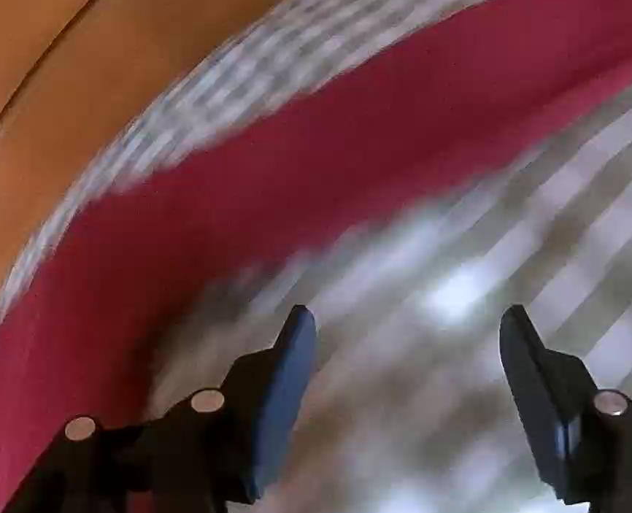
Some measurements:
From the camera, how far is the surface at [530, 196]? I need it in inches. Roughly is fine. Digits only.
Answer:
6
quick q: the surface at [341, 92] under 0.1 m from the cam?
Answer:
No
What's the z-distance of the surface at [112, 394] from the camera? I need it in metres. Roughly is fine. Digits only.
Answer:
0.25
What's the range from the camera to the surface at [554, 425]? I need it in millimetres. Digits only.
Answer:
71
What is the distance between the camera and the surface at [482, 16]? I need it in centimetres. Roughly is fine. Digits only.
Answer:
22
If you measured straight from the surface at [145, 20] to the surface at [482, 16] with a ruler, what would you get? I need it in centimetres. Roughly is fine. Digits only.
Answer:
36
